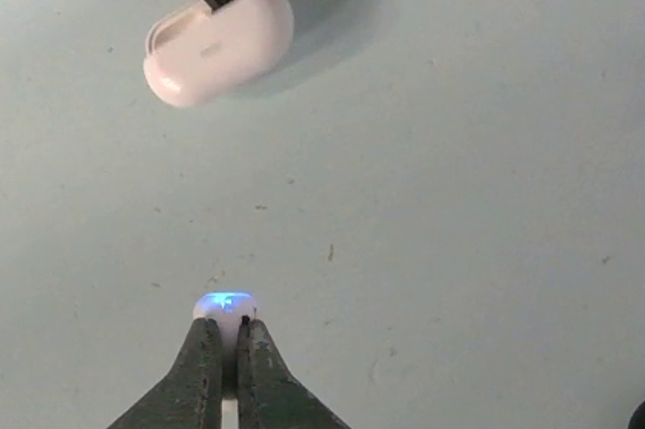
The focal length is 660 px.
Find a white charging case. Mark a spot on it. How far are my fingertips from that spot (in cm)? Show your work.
Where the fingertips would meet: at (232, 333), depth ≈ 14.9 cm
White charging case: at (213, 48), depth ≈ 26.9 cm
Ahead = object depth - fingertip depth = 26.9 - 14.9 = 12.0 cm
Right of the fingertips ≈ -0.8 cm
Down from the fingertips ≈ -10.2 cm
Total distance = √(ahead² + right² + down²) = √(12.0² + (-0.8)² + (-10.2)²) = 15.8 cm
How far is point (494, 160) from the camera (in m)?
0.267
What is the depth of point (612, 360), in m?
0.253
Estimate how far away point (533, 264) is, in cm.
26.2
